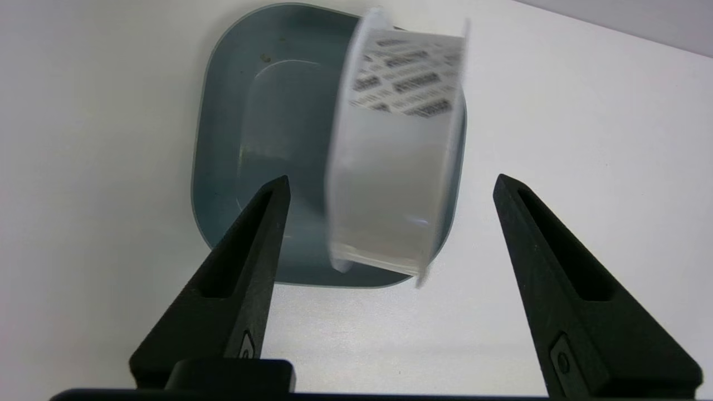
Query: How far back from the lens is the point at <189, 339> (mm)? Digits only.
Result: 65
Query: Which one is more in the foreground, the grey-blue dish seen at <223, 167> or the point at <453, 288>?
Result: grey-blue dish seen at <223, 167>
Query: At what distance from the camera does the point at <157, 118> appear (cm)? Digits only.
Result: 18.2
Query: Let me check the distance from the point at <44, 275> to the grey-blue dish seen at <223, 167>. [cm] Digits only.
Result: 9.8
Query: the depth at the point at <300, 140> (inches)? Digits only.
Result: 7.8
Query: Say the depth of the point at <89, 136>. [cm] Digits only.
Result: 17.4
